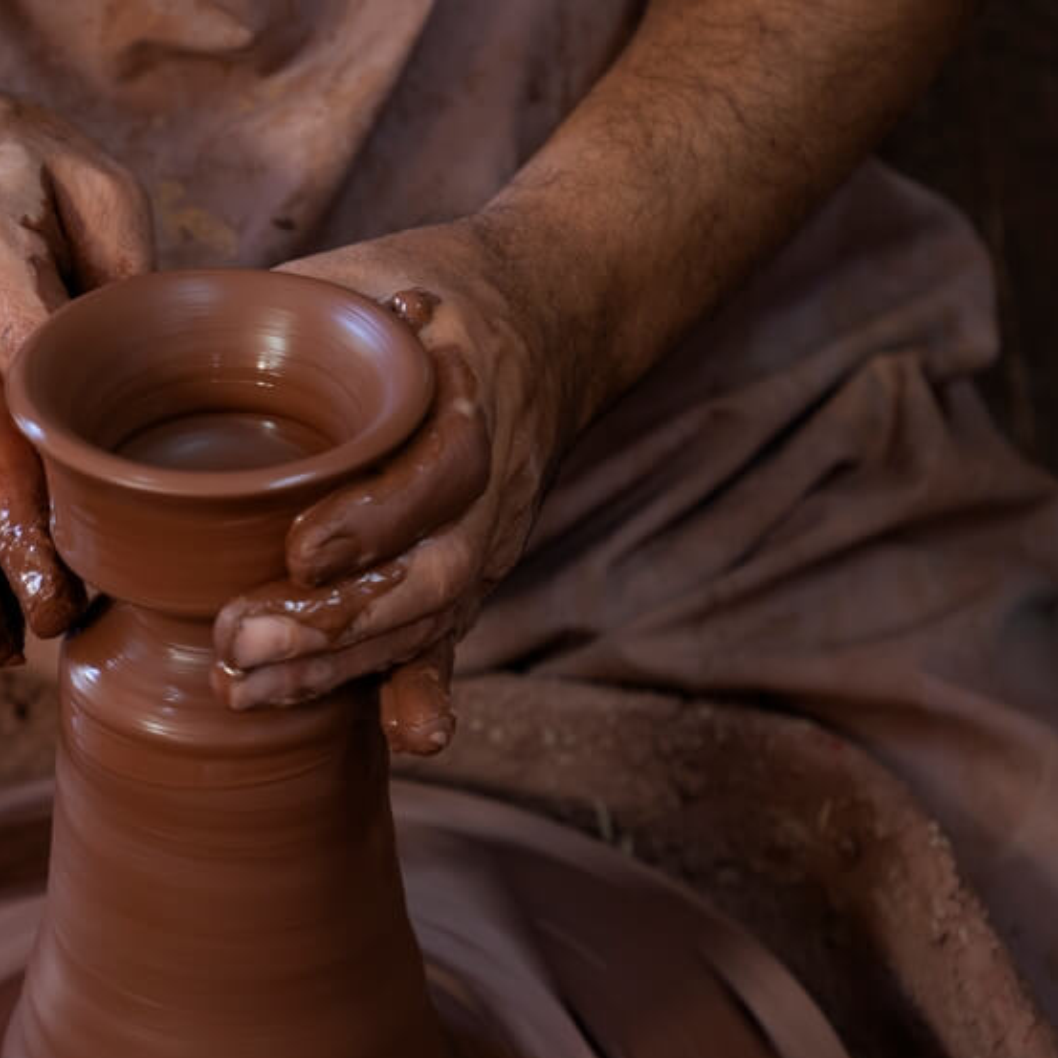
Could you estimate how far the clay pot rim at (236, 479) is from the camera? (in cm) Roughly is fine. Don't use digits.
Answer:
Eighty-eight centimetres
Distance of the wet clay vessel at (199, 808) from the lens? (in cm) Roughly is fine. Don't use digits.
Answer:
Ninety-four centimetres
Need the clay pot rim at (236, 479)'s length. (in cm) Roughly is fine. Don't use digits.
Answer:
Eleven centimetres
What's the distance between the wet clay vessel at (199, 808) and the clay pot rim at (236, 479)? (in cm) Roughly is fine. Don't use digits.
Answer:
Eleven centimetres
